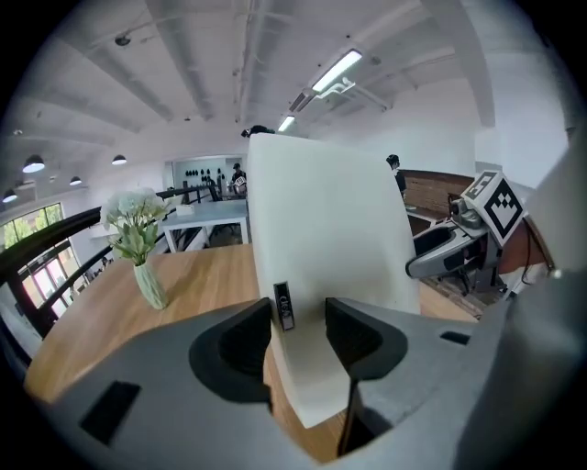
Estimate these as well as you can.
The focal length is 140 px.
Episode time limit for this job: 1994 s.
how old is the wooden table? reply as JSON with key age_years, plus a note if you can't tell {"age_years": null, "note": "can't tell the table's age from a photo"}
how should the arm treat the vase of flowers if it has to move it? Grip the vase body gently below the blooms, keep it upright and move it slowly.
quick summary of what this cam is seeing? A wide-angle view past gripper jaws of a large white panel-like object over a wooden table, with flowers in a vase, another robot gripper with a fiducial marker, and an open room behind.
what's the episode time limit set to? It's set to 1994 s.
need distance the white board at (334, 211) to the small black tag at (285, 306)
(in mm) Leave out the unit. 87
